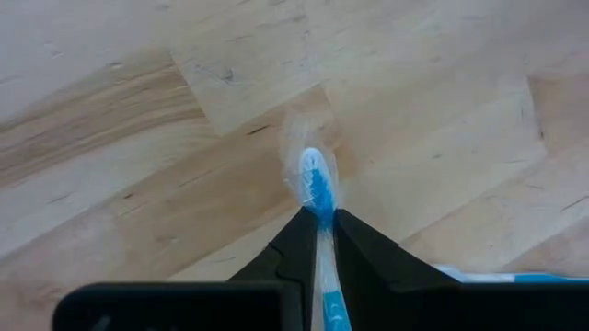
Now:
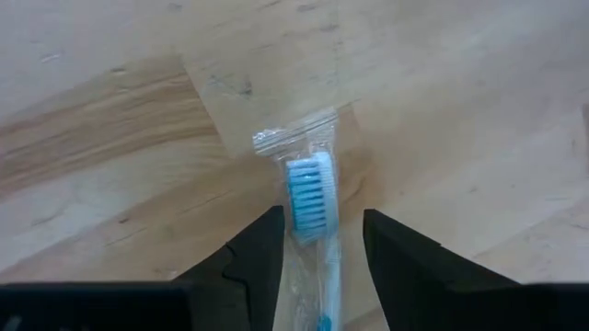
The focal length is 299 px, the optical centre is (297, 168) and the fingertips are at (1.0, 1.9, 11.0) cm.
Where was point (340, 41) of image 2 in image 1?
[307, 30]
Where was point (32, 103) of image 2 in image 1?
[44, 95]
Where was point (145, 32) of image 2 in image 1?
[137, 30]
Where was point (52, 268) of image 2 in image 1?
[69, 241]
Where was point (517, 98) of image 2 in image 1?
[468, 73]
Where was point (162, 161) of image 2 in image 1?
[159, 141]
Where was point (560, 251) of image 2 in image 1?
[517, 210]
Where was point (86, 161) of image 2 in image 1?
[92, 144]
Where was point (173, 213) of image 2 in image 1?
[172, 187]
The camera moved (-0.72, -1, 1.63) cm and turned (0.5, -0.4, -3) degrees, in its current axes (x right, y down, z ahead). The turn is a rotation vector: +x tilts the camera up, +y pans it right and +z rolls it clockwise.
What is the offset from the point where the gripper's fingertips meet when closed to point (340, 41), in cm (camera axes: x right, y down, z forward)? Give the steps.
In image 1: (307, 30)
Lens distortion: small
Corrected for the turn = (307, 30) rotated by (-0.5, 0.4, 3) degrees = (316, 34)
Disparity in x = 316 - 340 = -24 px
Pixels from centre = 316 - 297 = 19 px
Depth = (focal length * move right - pixels from centre * move ahead) / disparity = (299 * (-0.72) - 19 * 1.63) / (-24) = (-215.28 - 30.97) / (-24) = -246.25 / (-24) = 10.3 cm
Right of the camera = (x - centre x) * depth / focal length = (340 - 297) * 10.3 / 299 = 1.5 cm
Down from the camera = (y - centre y) * depth / focal length = (41 - 168) * 10.3 / 299 = -4.4 cm
Offset = (right, down, depth) - fingertips = (1.5, -4.4, 10.3) - (1.0, 1.9, 11.0) = (0.5, -6.3, -0.7) cm
Between the fingers? no
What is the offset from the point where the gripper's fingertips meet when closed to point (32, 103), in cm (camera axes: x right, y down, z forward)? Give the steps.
In image 1: (44, 95)
Lens distortion: small
Corrected for the turn = (44, 95) rotated by (-0.5, 0.4, 3) degrees = (52, 85)
Disparity in x = 52 - 32 = 20 px
Pixels from centre = 52 - 297 = -245 px
Depth = (focal length * move right - pixels from centre * move ahead) / disparity = (299 * (-0.72) - (-245) * 1.63) / 20 = (-215.28 - (-399.35)) / 20 = 184.07 / 20 = 9.2 cm
Right of the camera = (x - centre x) * depth / focal length = (32 - 297) * 9.2 / 299 = -8.2 cm
Down from the camera = (y - centre y) * depth / focal length = (103 - 168) * 9.2 / 299 = -2.0 cm
Offset = (right, down, depth) - fingertips = (-8.2, -2.0, 9.2) - (1.0, 1.9, 11.0) = (-9.2, -3.9, -1.8) cm
Between the fingers? no
